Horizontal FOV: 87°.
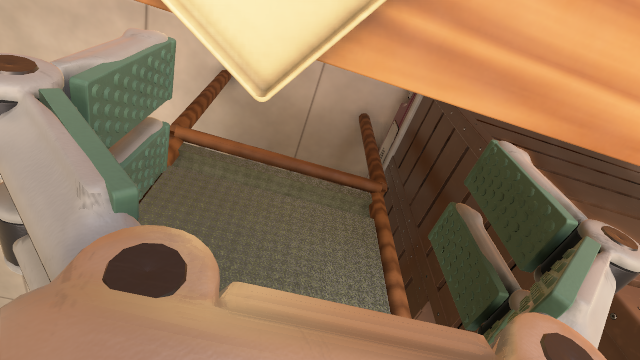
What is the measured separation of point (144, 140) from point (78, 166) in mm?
65

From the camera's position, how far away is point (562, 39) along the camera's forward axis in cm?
24.9

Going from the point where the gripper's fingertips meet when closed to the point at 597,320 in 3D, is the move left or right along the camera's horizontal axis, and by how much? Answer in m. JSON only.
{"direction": "right", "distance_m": 0.051}

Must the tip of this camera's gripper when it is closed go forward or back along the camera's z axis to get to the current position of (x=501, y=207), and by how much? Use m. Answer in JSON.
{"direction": "back", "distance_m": 0.019}

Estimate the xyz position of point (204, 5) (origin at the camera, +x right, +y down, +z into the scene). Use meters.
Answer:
(-0.081, -0.122, 0.237)

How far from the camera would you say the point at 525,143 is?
0.62 meters

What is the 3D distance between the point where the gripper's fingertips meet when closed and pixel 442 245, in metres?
0.06

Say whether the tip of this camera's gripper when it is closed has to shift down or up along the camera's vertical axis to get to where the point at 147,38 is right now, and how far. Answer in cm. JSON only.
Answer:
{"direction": "up", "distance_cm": 3.0}

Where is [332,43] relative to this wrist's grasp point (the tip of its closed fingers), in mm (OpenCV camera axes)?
(7, -83, 104)

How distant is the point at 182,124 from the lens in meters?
0.68

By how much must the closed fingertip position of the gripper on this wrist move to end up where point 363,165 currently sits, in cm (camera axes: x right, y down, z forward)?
(14.9, -4.0, 104.1)

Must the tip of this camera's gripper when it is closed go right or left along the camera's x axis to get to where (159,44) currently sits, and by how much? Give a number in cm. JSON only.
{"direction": "left", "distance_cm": 4.8}

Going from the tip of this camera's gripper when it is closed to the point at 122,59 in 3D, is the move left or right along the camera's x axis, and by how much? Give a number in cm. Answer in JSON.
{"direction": "left", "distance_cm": 4.9}

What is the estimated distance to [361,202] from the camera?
27.39 inches

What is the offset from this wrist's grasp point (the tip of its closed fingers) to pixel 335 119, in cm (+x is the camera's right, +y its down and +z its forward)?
(4.8, -18.2, 95.0)

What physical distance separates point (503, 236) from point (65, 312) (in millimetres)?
110

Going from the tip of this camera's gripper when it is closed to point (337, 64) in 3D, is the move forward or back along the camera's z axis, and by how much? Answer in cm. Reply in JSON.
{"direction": "forward", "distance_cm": 13.3}

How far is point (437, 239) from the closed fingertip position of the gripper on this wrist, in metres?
0.06

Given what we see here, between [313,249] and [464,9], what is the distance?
0.38m

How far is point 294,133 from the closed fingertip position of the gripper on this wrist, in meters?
0.99
